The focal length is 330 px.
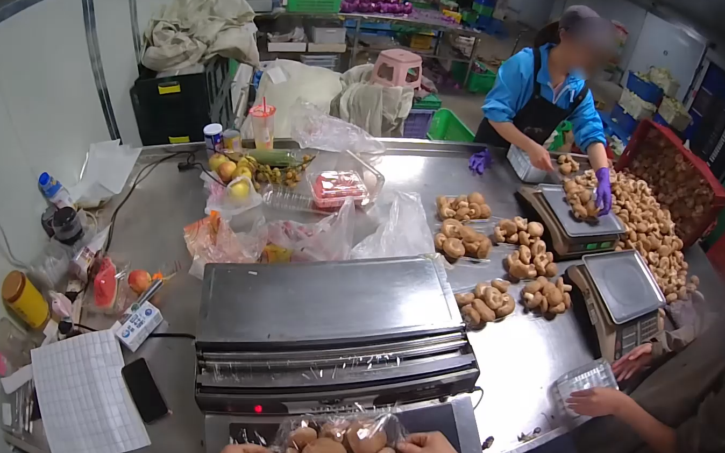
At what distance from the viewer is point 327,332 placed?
0.547 m

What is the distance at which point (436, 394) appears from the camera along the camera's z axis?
1.754 ft

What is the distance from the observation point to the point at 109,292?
2.091 ft

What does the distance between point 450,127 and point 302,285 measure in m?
2.850

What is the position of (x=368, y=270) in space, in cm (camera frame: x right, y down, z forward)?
(1.2, 8.7, 65.1)

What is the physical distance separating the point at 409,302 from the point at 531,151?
889mm

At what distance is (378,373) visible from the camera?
502 millimetres

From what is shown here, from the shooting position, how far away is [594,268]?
0.863 m

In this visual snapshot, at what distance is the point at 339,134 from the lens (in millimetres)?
1134

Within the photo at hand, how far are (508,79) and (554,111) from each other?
10.48 inches

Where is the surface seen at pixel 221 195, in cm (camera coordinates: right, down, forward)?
(-42.9, -9.2, 94.0)

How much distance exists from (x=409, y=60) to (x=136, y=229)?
1890 mm

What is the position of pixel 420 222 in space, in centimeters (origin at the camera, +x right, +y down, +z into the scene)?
(16.6, -1.1, 94.4)

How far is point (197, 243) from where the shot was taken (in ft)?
2.512

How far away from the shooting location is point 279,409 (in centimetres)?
48.8

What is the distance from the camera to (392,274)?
651 mm

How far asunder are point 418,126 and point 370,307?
194.7cm

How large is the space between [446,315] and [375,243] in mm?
343
